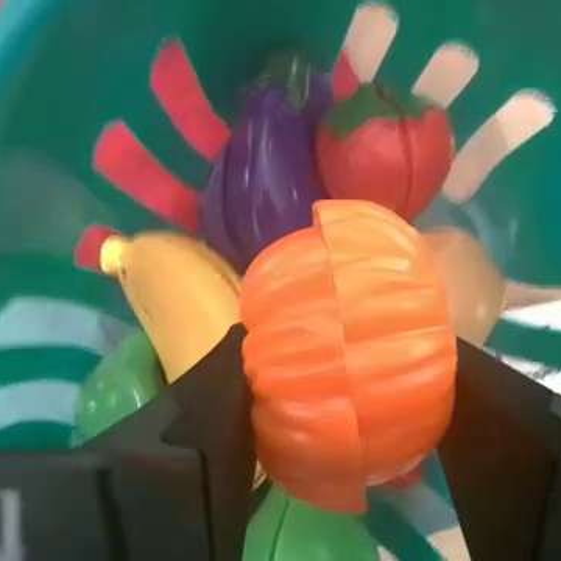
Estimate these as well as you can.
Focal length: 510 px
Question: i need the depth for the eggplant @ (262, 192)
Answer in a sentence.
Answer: The distance between the lens and the eggplant @ (262, 192) is 15.8 centimetres.

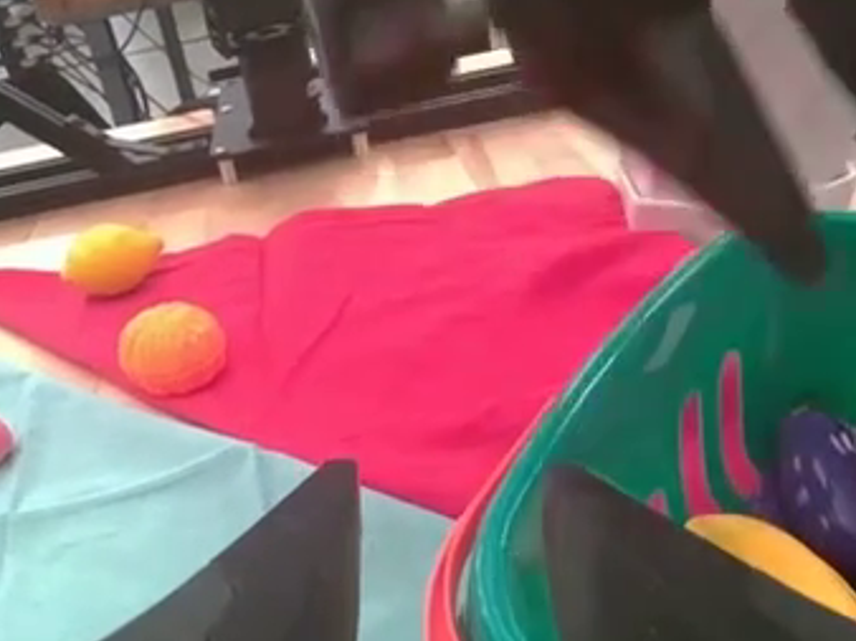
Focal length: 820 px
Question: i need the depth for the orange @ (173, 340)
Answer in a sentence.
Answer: The distance between the lens and the orange @ (173, 340) is 40.4 centimetres.

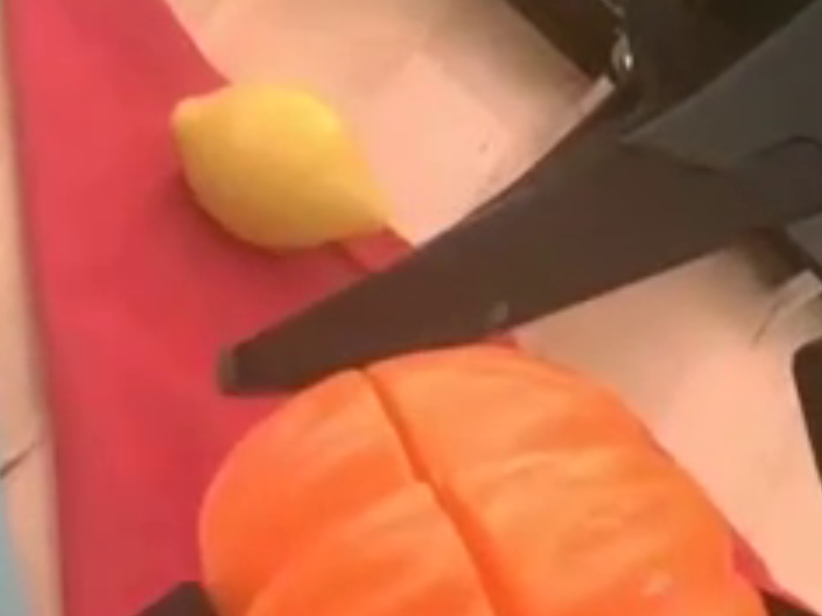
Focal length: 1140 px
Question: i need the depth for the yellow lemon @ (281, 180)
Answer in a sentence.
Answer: The distance between the lens and the yellow lemon @ (281, 180) is 29.8 centimetres.

